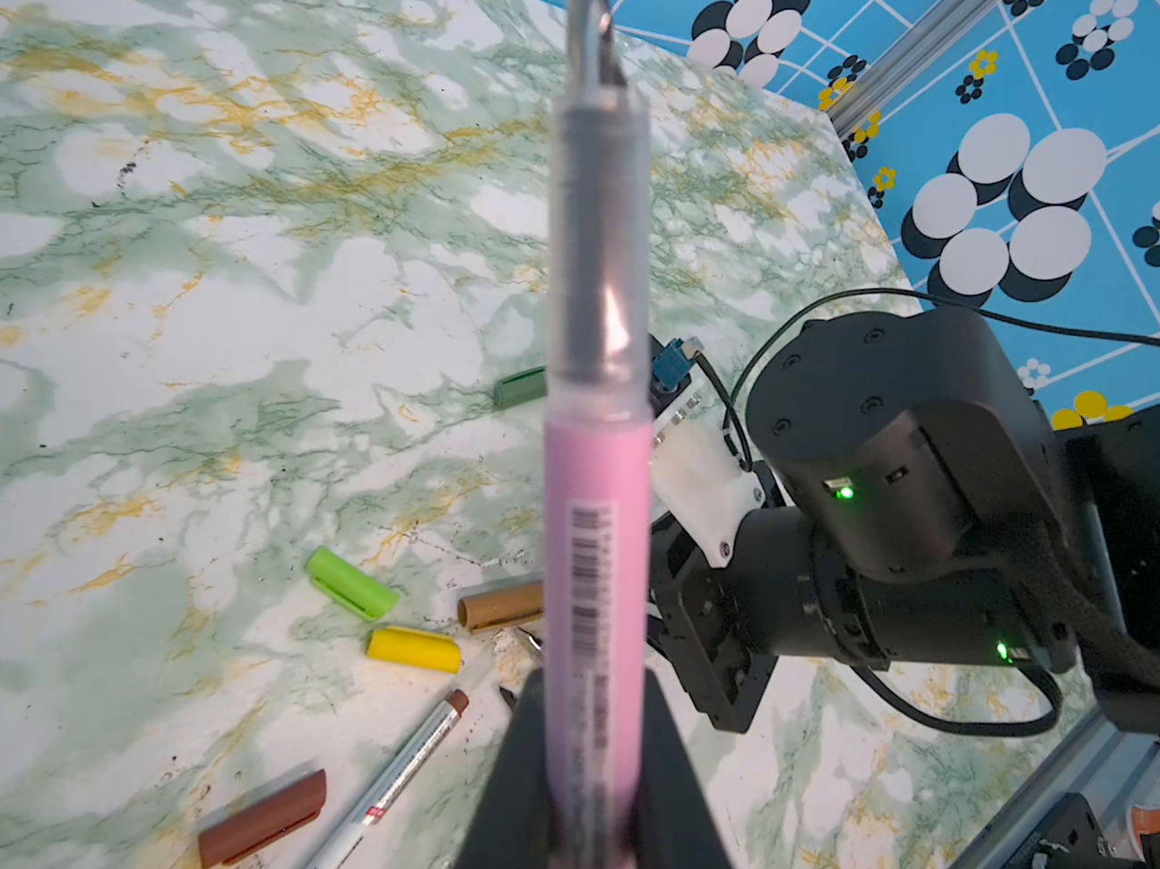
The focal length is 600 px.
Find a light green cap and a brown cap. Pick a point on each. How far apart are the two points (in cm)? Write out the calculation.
Light green cap: pixel (362, 596), depth ≈ 26.7 cm
Brown cap: pixel (290, 808), depth ≈ 22.3 cm
Gap in the image plane ≈ 5.8 cm
Depth gap = 26.7 - 22.3 = 4.4 cm
Straight-line distance = √(gap in the image plane² + depth gap²) = √(5.8² + 4.4²) = 7.3 cm
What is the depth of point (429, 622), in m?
0.285
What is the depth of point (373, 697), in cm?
26.0
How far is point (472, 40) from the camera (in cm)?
48.8
